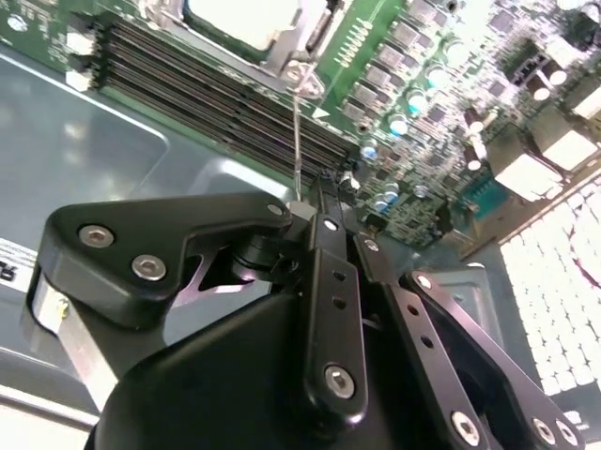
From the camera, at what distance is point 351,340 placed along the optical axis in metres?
0.072

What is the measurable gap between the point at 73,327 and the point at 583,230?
0.581 ft

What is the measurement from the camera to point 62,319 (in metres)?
0.072

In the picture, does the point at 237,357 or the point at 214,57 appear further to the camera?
the point at 214,57

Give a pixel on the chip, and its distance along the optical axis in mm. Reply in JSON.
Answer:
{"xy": [241, 17], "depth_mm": 160}

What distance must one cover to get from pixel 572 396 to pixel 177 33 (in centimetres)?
21.7

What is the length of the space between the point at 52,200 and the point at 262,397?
0.472ft

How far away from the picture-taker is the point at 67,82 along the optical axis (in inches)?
7.24

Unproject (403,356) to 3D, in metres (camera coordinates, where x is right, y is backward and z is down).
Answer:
(0.022, -0.078, 0.028)

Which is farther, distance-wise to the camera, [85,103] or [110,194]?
[85,103]

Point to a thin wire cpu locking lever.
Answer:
(297,141)

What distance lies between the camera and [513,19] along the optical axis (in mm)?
151

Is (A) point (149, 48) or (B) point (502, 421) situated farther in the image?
(A) point (149, 48)

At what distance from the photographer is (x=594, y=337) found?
0.419 feet

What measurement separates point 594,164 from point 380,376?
0.477ft

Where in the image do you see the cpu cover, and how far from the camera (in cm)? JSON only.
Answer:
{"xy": [298, 49], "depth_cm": 16.8}

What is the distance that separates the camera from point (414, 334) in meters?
0.082

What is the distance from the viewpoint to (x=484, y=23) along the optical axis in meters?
0.153

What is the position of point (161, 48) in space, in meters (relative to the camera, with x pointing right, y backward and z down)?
(-0.068, -0.182, -0.086)

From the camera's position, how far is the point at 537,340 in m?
0.146
